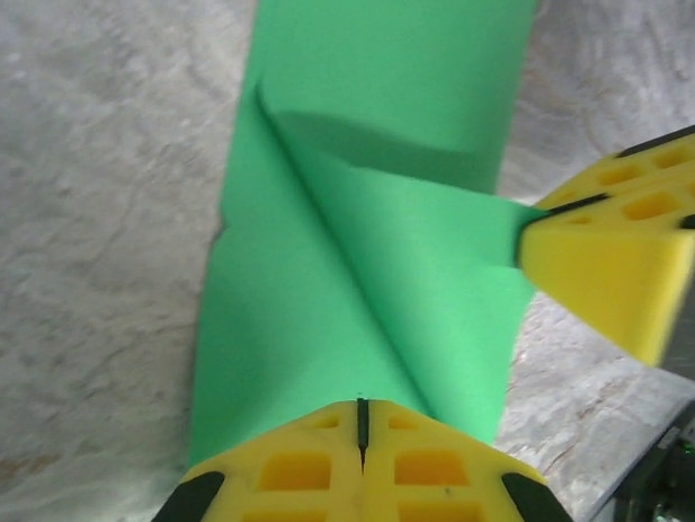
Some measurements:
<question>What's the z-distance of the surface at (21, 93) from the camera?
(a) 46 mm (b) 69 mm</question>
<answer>b</answer>
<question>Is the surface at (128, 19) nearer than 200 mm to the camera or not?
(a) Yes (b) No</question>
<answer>a</answer>
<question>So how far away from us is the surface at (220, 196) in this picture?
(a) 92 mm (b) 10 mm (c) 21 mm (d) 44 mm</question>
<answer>a</answer>
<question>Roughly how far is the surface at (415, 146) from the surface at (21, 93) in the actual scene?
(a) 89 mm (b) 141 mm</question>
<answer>a</answer>
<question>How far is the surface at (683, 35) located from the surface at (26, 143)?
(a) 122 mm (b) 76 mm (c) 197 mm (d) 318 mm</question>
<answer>d</answer>
